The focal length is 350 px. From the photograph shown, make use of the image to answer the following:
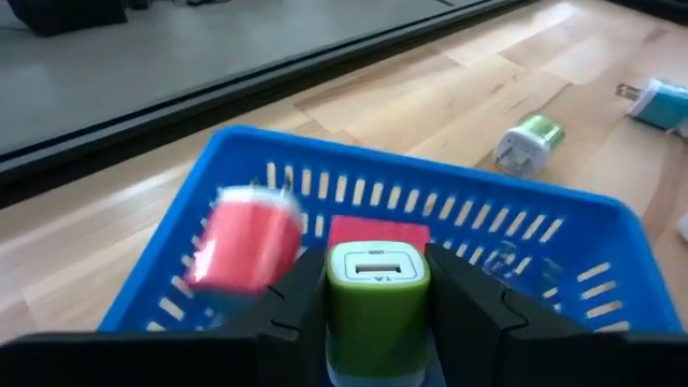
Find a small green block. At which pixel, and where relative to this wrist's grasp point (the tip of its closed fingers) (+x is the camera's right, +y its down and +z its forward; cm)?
(377, 282), offset (-0.3, 0.2, -2.4)

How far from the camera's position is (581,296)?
0.406 ft

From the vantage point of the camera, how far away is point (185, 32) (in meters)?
2.050

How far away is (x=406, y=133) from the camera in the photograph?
242 millimetres

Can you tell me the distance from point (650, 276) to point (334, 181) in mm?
103

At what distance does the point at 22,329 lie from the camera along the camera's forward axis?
0.434 ft

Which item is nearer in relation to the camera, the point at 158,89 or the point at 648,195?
the point at 648,195

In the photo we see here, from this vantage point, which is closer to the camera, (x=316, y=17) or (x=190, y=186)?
(x=190, y=186)

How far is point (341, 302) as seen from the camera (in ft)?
0.284

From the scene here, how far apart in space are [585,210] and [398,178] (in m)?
0.067

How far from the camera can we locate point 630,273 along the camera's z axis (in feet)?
0.352

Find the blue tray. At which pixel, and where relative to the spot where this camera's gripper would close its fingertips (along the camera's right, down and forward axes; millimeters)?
[602,232], offset (80, -6, 13)

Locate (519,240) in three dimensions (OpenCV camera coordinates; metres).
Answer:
(0.067, 0.017, 0.135)

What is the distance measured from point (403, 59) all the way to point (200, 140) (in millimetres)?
197

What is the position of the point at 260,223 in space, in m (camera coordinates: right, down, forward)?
(-0.026, 0.008, 0.103)

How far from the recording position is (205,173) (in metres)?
0.116

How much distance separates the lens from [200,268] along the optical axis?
0.094 metres

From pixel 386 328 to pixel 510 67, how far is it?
32.5 cm

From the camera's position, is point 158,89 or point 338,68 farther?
point 158,89
